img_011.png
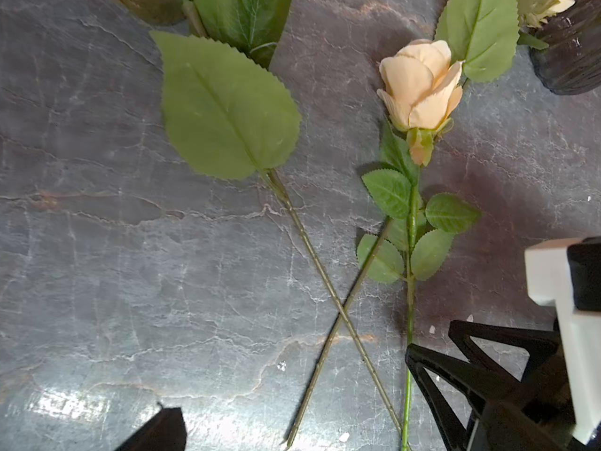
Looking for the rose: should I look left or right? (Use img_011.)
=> right
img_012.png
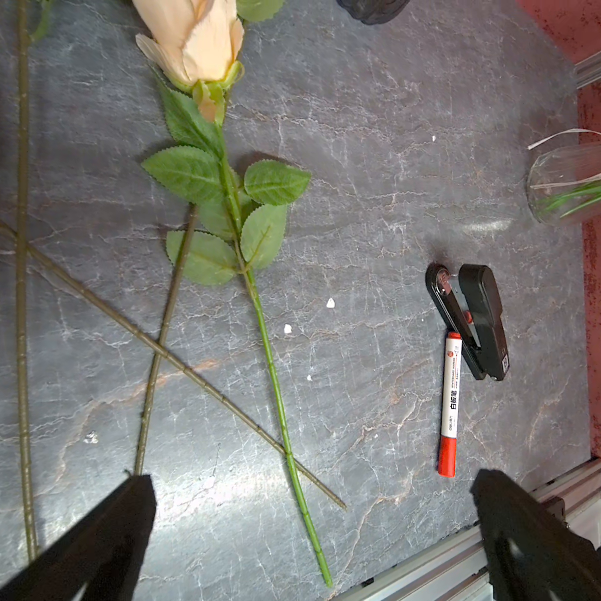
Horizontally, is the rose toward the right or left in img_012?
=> left
